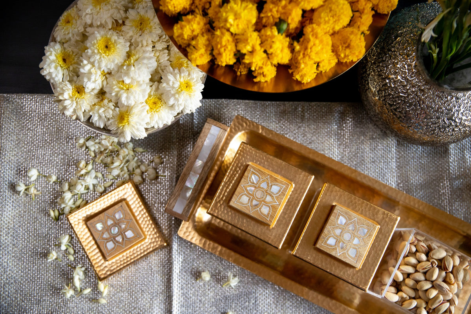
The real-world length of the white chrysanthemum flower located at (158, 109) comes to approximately 6.0 cm.
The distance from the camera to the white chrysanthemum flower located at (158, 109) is 60.3 cm.
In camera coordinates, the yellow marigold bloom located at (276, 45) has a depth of 47.1 cm.
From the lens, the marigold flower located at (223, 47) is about 47.9 cm away.
